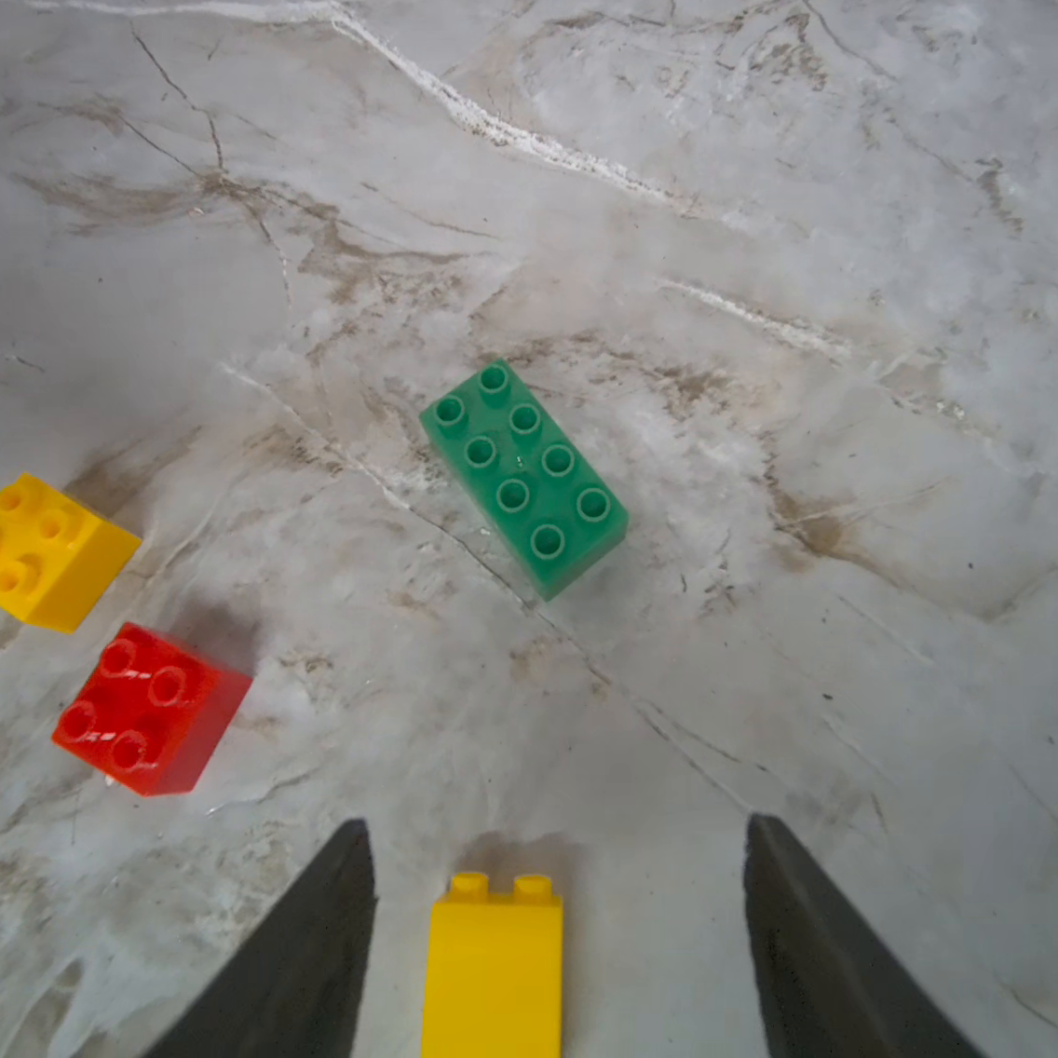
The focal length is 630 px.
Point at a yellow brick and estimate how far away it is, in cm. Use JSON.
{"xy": [45, 555], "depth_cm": 17.9}
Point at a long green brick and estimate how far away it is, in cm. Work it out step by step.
Pixel: (529, 478)
Opposite edges: (463, 384), (592, 565)
Size in pixels = sqrt((592 - 463)**2 + (565 - 384)**2) = 222 px
True size ~ 6.5 cm
Depth = focal length * true size / size in pixels = 630 * 6.5 / 222 = 18.4 cm
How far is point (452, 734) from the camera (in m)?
0.177
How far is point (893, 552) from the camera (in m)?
0.192
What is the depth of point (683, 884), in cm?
16.4
